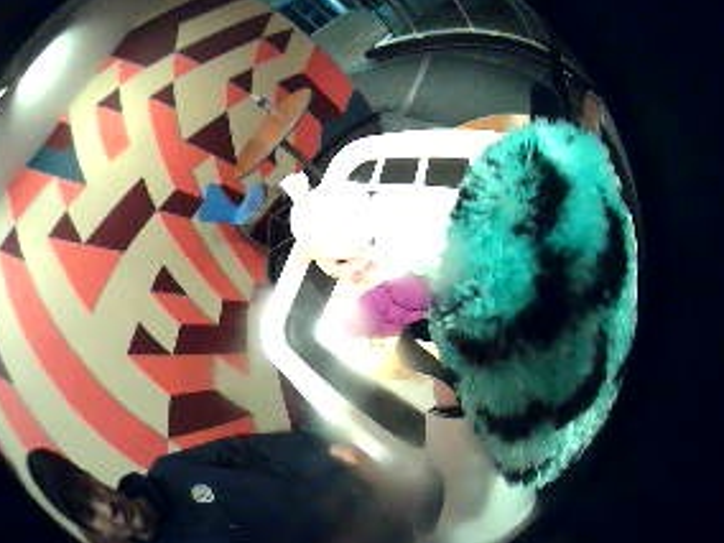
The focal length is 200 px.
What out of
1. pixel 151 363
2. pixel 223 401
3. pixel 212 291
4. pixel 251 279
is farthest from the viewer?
pixel 251 279

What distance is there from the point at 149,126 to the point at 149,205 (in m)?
0.777

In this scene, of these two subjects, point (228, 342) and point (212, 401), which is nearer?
point (212, 401)

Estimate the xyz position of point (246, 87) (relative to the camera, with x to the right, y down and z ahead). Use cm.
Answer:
(-103.3, -191.8, 127.4)

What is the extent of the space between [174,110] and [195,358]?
2.166m

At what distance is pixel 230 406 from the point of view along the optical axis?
2.923 ft

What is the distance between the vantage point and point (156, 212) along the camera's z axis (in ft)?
3.269

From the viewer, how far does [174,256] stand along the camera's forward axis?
3.524 feet

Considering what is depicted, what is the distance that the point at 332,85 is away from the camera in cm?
173.9

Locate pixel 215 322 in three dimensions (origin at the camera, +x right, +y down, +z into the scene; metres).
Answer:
(-1.061, 0.403, 1.175)

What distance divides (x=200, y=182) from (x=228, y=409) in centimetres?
196.1

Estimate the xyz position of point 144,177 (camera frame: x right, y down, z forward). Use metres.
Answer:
(-1.728, -0.808, 0.855)

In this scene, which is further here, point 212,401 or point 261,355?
point 261,355

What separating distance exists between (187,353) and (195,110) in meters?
2.148

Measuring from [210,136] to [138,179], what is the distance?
32.15 inches

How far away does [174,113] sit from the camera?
902 mm

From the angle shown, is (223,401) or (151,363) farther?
(223,401)

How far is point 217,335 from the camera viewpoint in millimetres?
1136

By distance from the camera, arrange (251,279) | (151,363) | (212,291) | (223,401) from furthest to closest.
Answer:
(251,279)
(212,291)
(223,401)
(151,363)

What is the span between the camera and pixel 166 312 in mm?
855

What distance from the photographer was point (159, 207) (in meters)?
1.026

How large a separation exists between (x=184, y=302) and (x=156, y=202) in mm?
944

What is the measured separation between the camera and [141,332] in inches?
24.85
